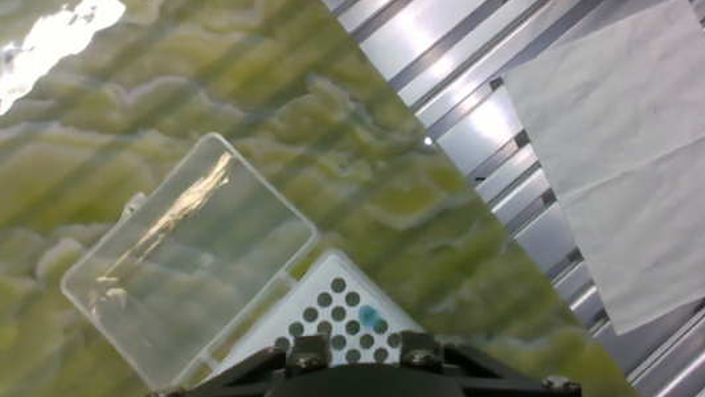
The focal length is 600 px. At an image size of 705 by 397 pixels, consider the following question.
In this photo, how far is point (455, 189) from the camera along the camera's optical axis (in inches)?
14.78

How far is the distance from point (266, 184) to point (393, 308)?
0.113 m

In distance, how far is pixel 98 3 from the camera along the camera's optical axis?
14.64 inches

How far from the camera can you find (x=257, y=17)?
1.229ft

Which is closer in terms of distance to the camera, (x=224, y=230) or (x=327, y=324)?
(x=327, y=324)

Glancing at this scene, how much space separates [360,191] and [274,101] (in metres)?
0.078

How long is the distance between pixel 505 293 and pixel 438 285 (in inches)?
1.69

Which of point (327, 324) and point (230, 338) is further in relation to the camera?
point (230, 338)

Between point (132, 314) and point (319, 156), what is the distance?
0.480 ft

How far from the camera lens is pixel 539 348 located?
374 mm

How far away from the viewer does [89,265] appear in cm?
36.8

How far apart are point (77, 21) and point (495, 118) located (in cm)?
26.6

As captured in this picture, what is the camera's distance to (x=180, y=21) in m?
0.373

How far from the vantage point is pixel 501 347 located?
37.4 cm

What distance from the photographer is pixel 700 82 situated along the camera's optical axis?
0.382 metres

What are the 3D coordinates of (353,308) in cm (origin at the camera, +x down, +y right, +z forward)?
(5.8, 0.1, 31.6)

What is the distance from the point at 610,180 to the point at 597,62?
7.7 cm

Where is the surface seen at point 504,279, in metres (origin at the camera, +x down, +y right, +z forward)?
(0.051, 0.096, 0.375)

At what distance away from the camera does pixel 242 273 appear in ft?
1.212

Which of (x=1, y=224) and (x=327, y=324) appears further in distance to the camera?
(x=1, y=224)

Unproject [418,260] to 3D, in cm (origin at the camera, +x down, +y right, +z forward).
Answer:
(3.8, 4.1, 37.4)
